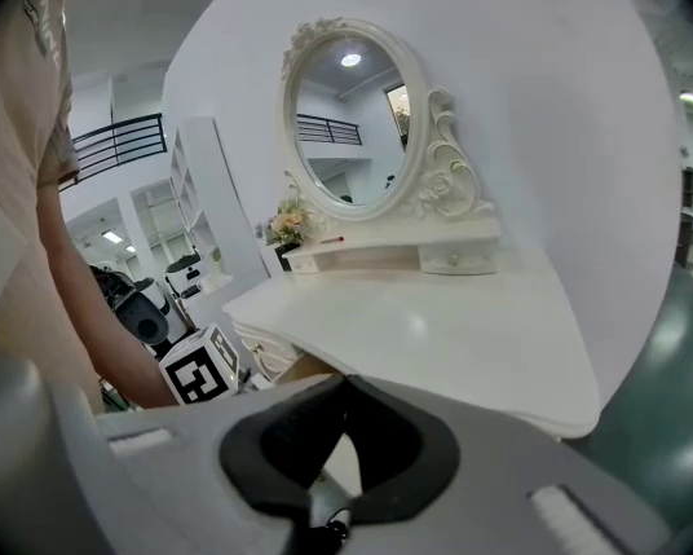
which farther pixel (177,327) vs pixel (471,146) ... pixel (177,327)
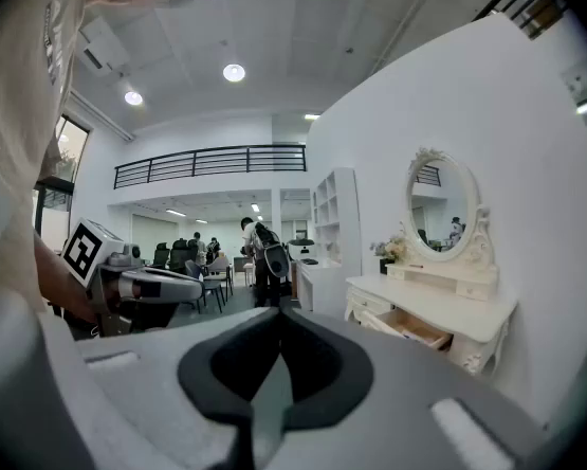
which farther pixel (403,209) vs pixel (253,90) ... pixel (253,90)
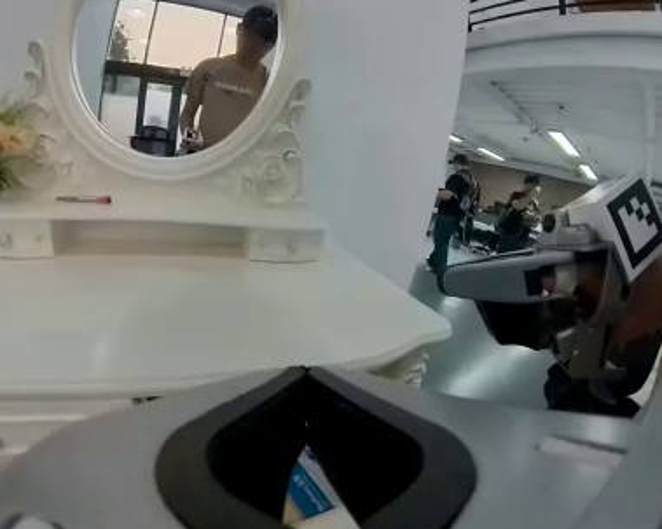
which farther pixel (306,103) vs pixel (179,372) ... pixel (306,103)
